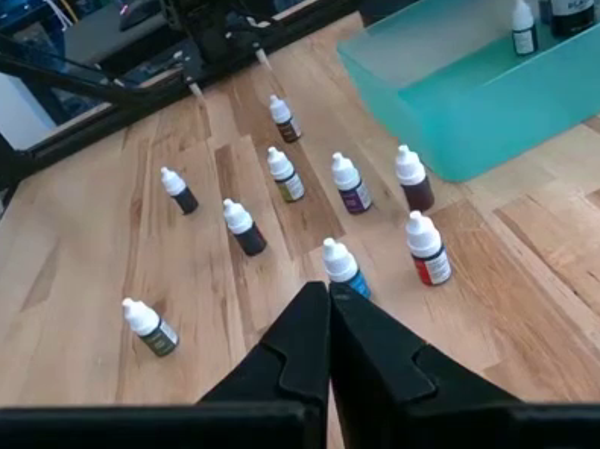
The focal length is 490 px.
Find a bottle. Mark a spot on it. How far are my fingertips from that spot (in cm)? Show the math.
Where the fingertips would meet: at (332, 300), depth ≈ 10.9 cm
Bottle: at (143, 319), depth ≈ 31.8 cm
Forward = object depth - fingertip depth = 31.8 - 10.9 = 20.9 cm
Right of the fingertips ≈ -10.2 cm
Down from the fingertips ≈ 4.8 cm
Distance = √(forward² + right² + down²) = √(20.9² + (-10.2)² + 4.8²) = 23.7 cm
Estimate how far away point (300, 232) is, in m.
0.377
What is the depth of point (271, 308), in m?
0.328
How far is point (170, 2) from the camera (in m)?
0.640
